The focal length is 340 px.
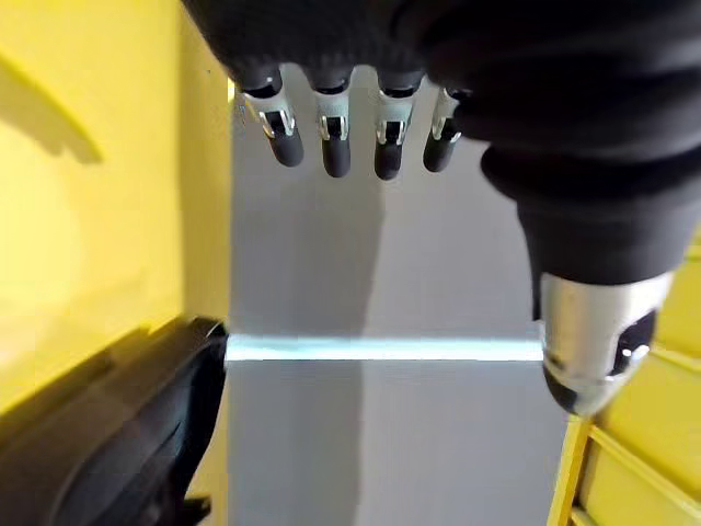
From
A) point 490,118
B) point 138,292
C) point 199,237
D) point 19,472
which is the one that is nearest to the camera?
point 490,118

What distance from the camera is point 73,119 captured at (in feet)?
0.550

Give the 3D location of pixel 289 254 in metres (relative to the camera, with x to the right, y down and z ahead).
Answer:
(-0.159, -0.065, 0.807)

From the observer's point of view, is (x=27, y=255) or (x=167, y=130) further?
(x=167, y=130)

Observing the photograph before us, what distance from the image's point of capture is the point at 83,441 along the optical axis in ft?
0.489

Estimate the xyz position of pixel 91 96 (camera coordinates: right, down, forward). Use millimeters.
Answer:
(-140, -97, 180)

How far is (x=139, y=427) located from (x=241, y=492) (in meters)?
0.838

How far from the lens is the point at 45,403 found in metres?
0.163

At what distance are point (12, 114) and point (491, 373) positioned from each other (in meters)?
0.952

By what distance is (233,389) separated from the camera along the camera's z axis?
0.834 m

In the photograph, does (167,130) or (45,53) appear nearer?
(45,53)

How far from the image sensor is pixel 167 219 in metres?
0.285

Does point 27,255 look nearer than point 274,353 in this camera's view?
Yes

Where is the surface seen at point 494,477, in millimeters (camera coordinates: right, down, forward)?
(372, 529, 931)

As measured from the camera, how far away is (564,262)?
70 millimetres

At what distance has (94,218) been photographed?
19.2 centimetres

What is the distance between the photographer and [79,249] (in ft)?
0.591

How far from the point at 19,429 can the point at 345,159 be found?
187mm

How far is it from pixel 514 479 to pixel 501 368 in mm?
320

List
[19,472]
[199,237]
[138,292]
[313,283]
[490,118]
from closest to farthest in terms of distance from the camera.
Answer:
1. [490,118]
2. [19,472]
3. [138,292]
4. [199,237]
5. [313,283]

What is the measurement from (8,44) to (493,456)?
1.094 metres

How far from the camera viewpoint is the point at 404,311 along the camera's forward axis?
2.793ft

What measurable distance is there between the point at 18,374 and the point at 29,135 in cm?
10.0
